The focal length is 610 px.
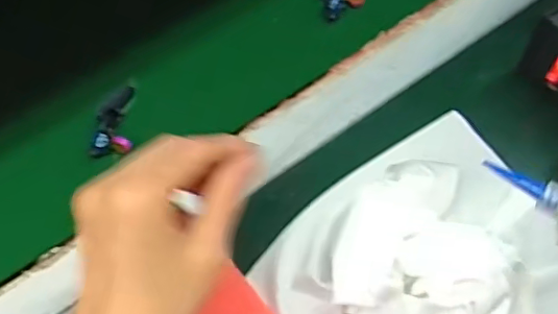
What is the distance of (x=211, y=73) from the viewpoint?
47.2 centimetres

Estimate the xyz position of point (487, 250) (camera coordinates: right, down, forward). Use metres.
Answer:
(0.116, 0.052, 0.333)

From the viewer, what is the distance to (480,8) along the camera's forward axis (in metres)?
0.442

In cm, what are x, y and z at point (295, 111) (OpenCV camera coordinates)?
(1.2, -3.1, 41.5)

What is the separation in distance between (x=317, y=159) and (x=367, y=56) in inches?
3.42

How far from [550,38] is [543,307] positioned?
0.533 feet

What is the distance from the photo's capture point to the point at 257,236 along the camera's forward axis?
1.229ft

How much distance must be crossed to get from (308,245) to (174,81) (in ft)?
0.588

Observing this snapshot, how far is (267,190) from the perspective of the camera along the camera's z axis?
39.1cm

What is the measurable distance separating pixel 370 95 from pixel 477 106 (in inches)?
2.91

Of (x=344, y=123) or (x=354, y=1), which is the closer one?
(x=344, y=123)

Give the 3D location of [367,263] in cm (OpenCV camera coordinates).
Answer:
(4.7, 5.6, 32.3)

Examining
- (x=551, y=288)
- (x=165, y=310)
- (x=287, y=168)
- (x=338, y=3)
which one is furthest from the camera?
(x=338, y=3)

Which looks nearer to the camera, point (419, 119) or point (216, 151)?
point (216, 151)

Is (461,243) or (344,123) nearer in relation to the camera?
(461,243)

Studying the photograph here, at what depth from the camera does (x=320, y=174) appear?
0.394 metres

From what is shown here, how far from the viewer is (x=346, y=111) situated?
411 mm

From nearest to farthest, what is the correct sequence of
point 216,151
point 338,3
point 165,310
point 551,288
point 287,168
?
point 165,310
point 216,151
point 551,288
point 287,168
point 338,3

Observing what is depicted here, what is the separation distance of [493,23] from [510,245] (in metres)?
0.174

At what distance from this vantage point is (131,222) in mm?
254

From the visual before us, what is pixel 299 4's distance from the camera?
459mm

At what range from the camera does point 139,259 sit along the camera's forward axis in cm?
25.4

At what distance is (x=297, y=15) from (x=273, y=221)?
0.553ft
